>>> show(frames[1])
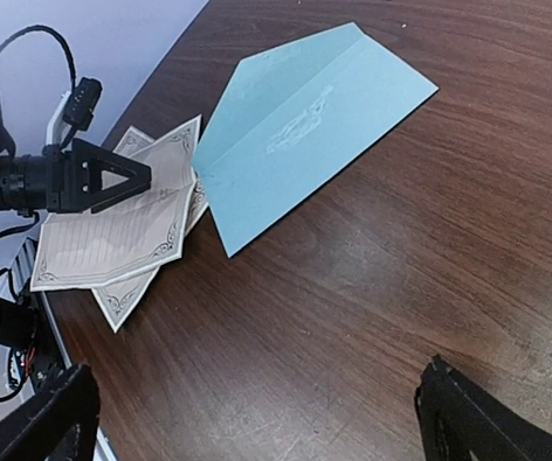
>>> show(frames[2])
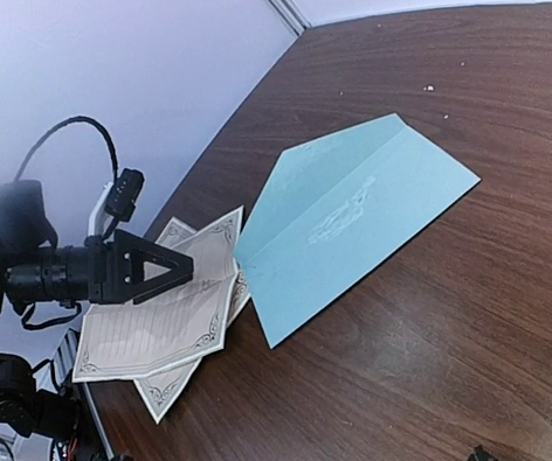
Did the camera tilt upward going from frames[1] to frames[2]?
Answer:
yes
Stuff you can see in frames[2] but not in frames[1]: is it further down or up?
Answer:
up
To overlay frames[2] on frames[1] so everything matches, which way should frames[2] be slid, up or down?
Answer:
up
